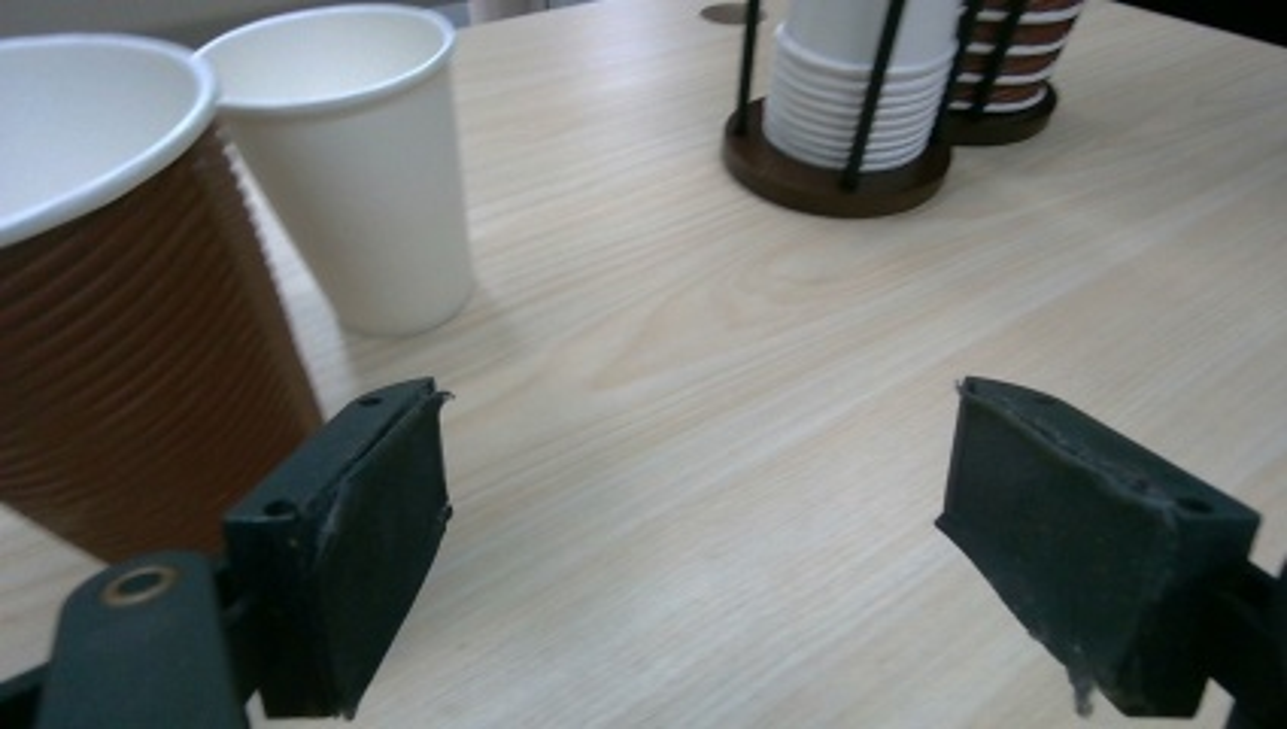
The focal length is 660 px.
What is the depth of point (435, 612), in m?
0.163
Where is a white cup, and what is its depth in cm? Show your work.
Pixel: (356, 168)
Edge pixels: (260, 180), (460, 164)
Span in pixels = √((460 − 260)² + (180 − 164)²) = 201 px
True span ≈ 5.7 cm
Distance = focal length × true span / span in pixels = 660 × 5.7 / 201 = 18.7 cm
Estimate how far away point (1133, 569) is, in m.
0.066
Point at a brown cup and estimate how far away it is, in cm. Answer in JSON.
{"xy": [122, 305], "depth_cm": 11.0}
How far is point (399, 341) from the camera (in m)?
0.233
